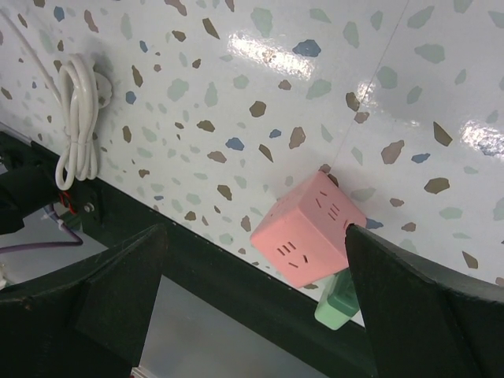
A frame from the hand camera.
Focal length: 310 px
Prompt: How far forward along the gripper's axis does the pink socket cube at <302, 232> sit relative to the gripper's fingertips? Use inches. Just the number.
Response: 1.4

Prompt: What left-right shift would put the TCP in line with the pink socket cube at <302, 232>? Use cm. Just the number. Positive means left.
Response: -3.2

